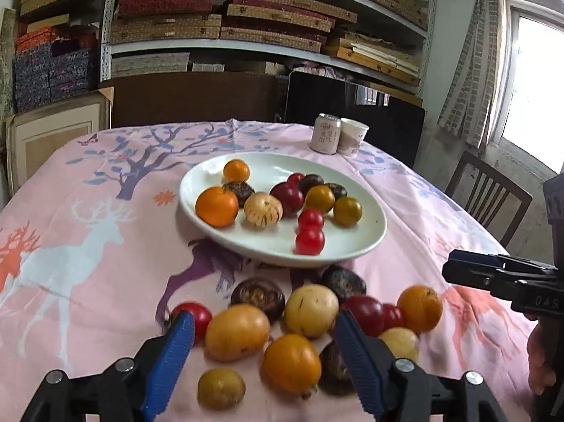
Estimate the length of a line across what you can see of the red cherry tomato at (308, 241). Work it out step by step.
Real size: about 3.0 cm
Edges: (295, 241), (324, 241)
Size in the image = 324 - 295 = 29 px
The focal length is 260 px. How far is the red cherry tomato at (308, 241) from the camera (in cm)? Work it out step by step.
Distance = focal length * real size / size in the image = 260 * 3.0 / 29 = 26.9 cm
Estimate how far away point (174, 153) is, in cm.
45.2
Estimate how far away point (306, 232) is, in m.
0.26
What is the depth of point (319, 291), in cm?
18.9
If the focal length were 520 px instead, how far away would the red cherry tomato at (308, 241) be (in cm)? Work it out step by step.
Distance = focal length * real size / size in the image = 520 * 3.0 / 29 = 53.8 cm
